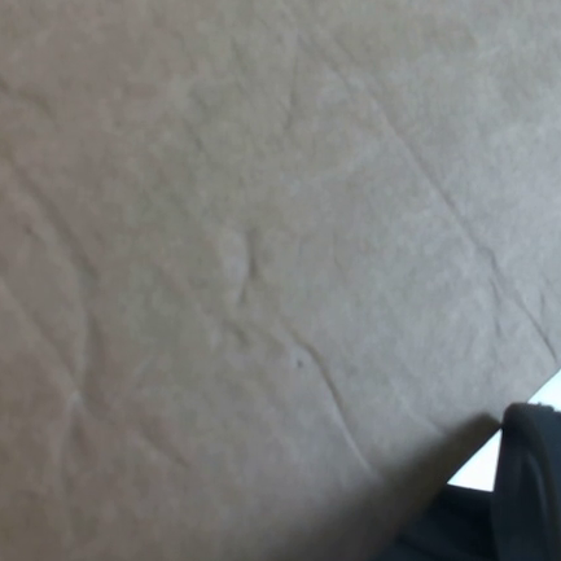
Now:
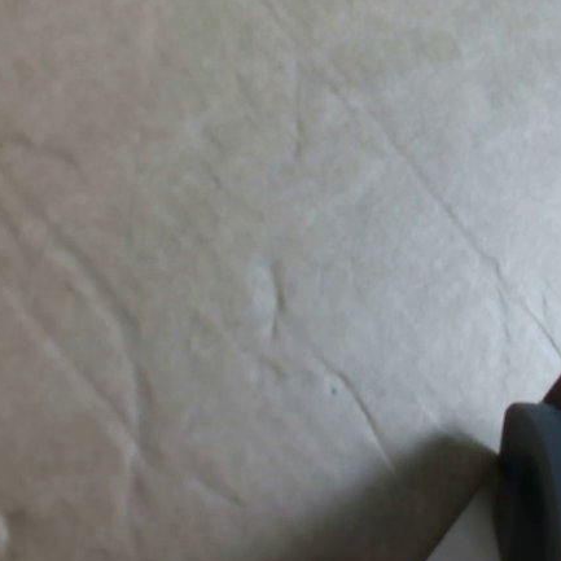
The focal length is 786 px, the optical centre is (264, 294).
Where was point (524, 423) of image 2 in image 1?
on the gripper
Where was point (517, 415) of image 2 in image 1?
on the gripper
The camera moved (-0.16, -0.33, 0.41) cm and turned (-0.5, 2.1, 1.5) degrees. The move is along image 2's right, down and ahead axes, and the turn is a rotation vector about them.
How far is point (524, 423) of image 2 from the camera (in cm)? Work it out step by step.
Match in image 1: it moves with the camera, so can't triangulate
Estimated depth: about 8.8 cm
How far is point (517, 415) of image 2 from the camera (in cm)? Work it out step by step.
Match in image 1: it moves with the camera, so can't triangulate
Estimated depth: about 8.9 cm
